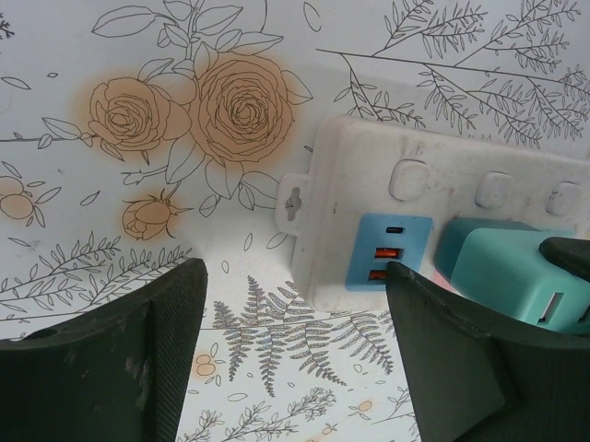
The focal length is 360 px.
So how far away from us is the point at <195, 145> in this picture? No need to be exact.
about 14 cm
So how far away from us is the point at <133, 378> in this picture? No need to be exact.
about 8 cm
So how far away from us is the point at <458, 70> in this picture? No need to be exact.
about 16 cm
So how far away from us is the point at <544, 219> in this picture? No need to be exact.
about 16 cm
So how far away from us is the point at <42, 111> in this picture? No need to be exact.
about 12 cm
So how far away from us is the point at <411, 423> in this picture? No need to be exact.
about 24 cm
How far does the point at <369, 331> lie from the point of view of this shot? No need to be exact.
about 20 cm
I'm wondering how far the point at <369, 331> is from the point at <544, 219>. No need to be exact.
about 10 cm
